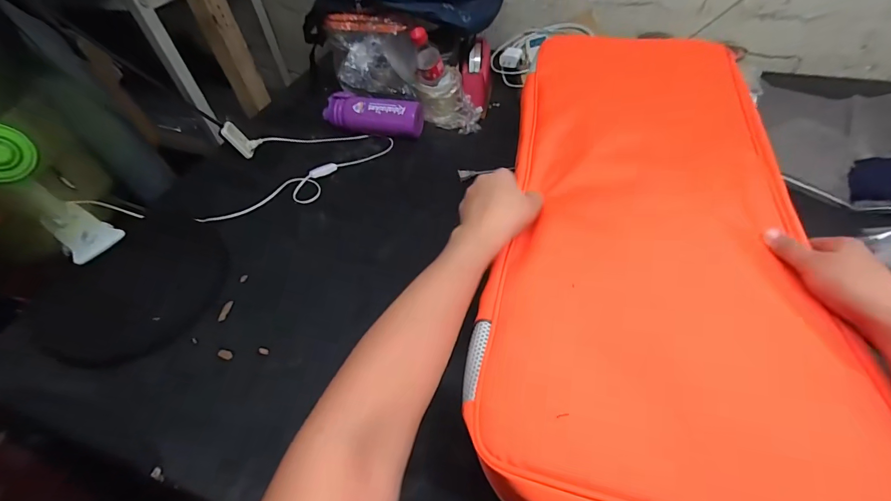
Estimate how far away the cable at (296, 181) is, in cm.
81.8
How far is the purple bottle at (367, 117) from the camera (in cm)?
88.9
